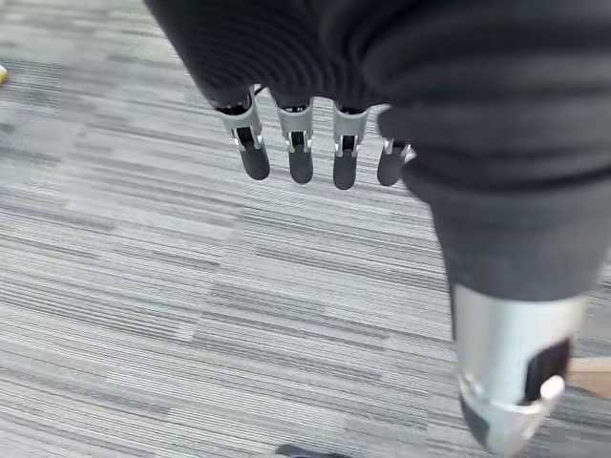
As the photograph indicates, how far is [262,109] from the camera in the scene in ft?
2.17

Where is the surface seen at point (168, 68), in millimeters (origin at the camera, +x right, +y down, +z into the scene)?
(-338, -421, 705)

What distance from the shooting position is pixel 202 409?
0.44 meters

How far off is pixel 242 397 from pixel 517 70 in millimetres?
492

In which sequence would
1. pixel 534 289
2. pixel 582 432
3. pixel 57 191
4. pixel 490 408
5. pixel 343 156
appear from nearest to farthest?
pixel 534 289
pixel 490 408
pixel 343 156
pixel 582 432
pixel 57 191

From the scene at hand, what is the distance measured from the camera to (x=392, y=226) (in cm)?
56.0

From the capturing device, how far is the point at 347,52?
0.06 meters

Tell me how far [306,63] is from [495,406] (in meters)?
0.10

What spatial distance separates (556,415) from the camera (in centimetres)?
44.4

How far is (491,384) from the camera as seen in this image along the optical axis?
0.250 ft

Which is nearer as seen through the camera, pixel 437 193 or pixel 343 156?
pixel 437 193

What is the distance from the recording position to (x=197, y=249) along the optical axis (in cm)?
53.2

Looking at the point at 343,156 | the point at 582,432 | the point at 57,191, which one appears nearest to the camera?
the point at 343,156

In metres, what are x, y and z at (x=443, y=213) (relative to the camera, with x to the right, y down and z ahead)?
(0.028, -0.007, 0.063)

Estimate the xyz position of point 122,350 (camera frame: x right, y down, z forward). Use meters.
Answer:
(-0.294, 0.162, 0.466)

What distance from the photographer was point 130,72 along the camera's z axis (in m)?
0.70

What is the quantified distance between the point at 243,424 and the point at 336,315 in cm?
20.8

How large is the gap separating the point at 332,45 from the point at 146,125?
0.71m

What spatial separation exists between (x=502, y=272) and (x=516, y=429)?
54mm

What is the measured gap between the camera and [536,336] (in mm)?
65

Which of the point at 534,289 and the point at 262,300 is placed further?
the point at 262,300

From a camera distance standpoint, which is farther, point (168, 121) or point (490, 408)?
point (168, 121)

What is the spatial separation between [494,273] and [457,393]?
0.48m
